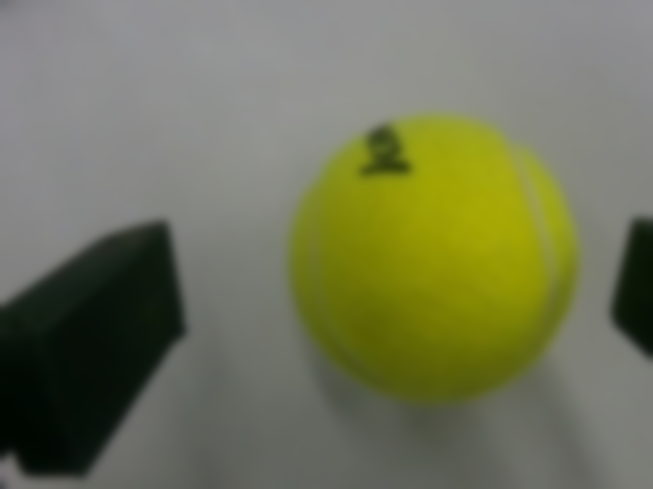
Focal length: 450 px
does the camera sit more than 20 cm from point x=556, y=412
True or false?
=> false
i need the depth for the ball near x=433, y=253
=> ~7.7 cm
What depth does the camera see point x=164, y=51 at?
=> ~16.8 cm
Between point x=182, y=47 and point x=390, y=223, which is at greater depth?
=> point x=182, y=47
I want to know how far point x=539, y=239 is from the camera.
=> ~7.9 cm
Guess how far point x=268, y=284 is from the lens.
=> ~14.5 cm
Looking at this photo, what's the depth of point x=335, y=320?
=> ~8.8 cm
